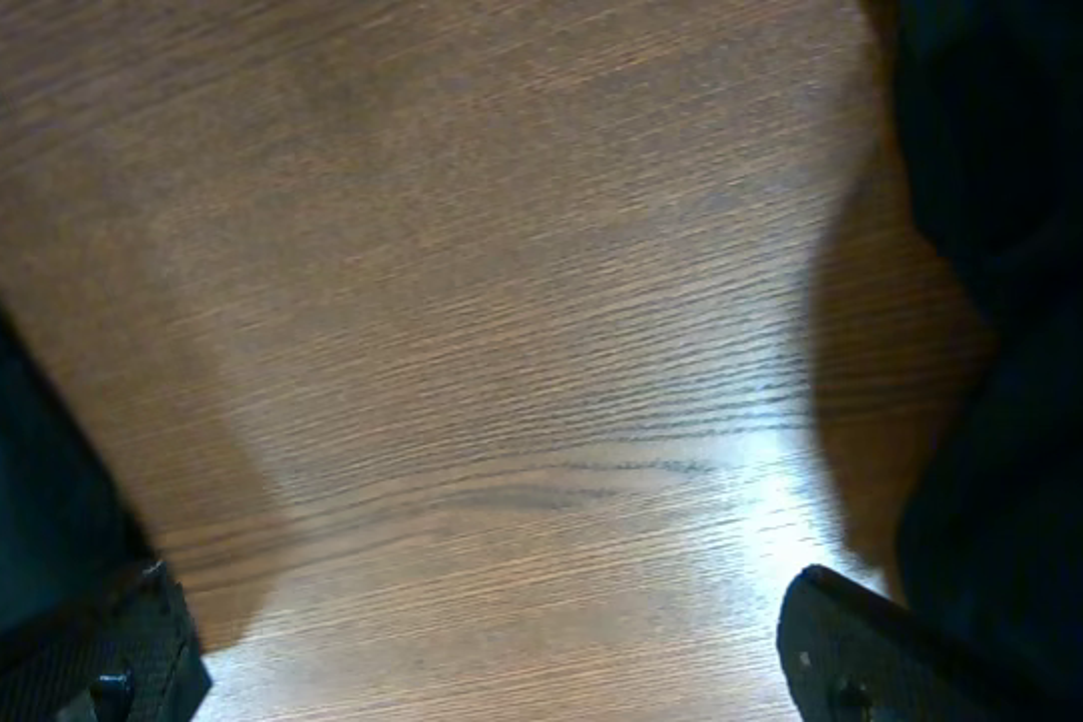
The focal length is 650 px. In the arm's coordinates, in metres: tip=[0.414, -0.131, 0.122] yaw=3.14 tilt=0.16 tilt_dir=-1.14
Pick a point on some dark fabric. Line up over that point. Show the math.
Dark fabric: pixel (1011, 63)
Where the gripper would land: (509, 353)
Gap right in the image ~ 0.126 m
Gap up in the image ~ 0.086 m
Image right, in the arm's axes = (cos(yaw), sin(yaw)) = (cos(3.14), sin(3.14)) = (-1.000, 0.002)
Image up, in the arm's axes = (-sin(yaw), cos(yaw)) = (-0.002, -1.000)
Move = gap right * image right + gap up * image up = 0.126 * (-1.000, 0.002) + 0.086 * (-0.002, -1.000) = (-0.126, -0.086) m
Target = tip + move = (0.414, -0.131) + (-0.126, -0.086) = (0.288, -0.217) m
Distance to move = sqrt((-0.126)**2 + (-0.086)**2) = 0.153 m
Lined up before moving (within 0.02 m)? 0.153 >= 0.02, so no
